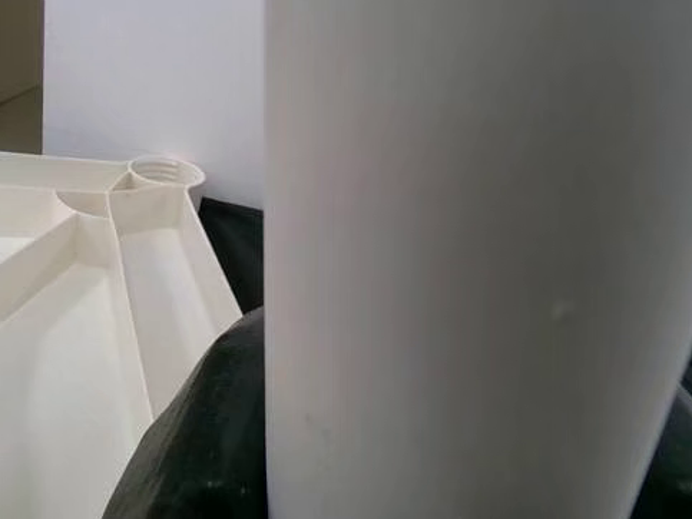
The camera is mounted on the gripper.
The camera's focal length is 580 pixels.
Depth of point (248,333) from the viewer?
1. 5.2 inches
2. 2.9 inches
2. 2.9 inches
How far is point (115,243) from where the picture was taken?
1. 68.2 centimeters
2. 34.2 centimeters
2. 34.2 centimeters
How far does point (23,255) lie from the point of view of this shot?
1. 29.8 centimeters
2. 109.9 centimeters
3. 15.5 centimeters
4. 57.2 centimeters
1. 29.8 centimeters
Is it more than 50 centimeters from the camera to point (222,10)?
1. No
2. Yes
1. No
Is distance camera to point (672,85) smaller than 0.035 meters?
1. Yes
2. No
2. No
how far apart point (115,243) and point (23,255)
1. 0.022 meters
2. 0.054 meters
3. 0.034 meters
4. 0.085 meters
2. 0.054 meters
